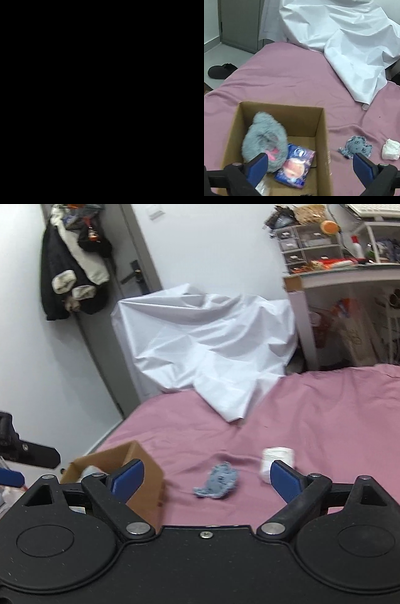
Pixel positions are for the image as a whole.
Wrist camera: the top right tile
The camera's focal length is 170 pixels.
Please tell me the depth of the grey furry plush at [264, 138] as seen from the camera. 27.5 centimetres.
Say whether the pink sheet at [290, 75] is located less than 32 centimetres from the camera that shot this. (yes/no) No.
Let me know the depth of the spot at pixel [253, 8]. 116.5 centimetres.
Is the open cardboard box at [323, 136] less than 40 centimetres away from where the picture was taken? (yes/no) Yes.
